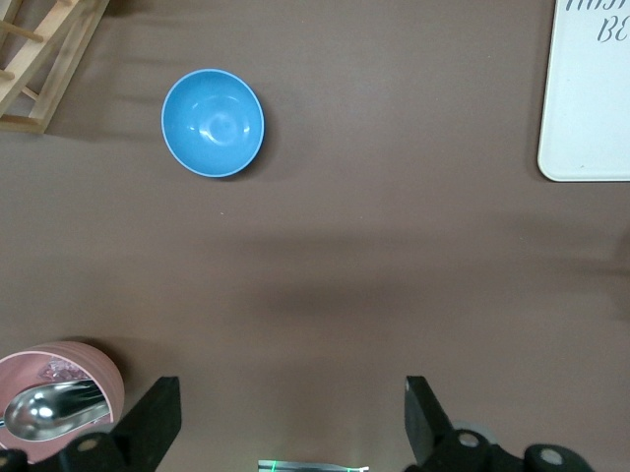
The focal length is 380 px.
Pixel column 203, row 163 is 2.9 centimetres above the table.
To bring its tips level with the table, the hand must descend 40.6 centimetres.
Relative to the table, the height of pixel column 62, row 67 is 1.8 centimetres.
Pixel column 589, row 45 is 0.0 centimetres above the table.
